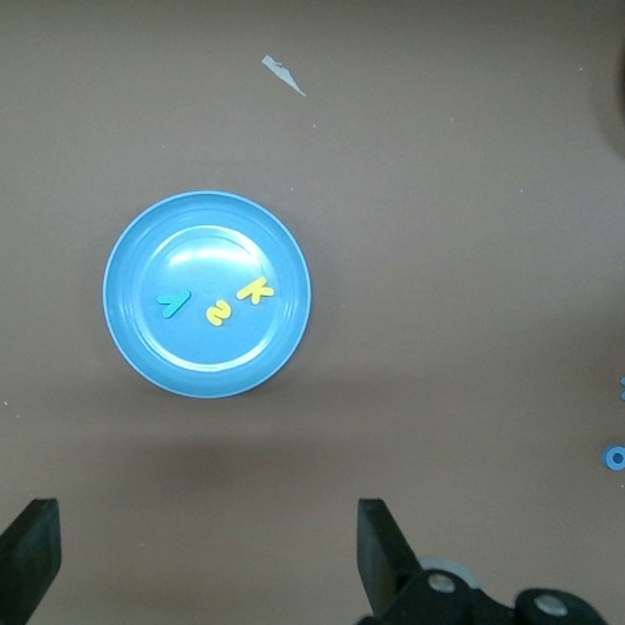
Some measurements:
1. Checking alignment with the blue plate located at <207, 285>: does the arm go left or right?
Left.
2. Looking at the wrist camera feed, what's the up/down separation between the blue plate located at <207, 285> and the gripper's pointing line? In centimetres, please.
Up 6.4 centimetres.
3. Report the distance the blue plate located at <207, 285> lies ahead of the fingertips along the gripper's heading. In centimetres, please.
About 33.9 centimetres.
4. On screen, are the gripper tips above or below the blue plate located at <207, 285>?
Below.
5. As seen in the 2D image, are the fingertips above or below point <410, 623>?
Above.
